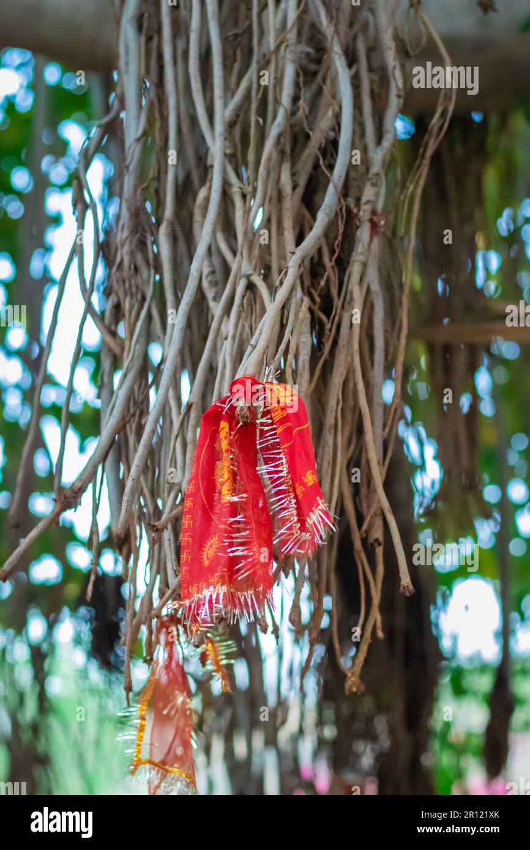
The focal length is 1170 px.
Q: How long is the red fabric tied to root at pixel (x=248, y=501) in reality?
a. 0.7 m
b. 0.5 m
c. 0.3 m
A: c
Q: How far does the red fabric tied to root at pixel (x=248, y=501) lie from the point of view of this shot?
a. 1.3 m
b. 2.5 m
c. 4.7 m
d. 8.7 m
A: a
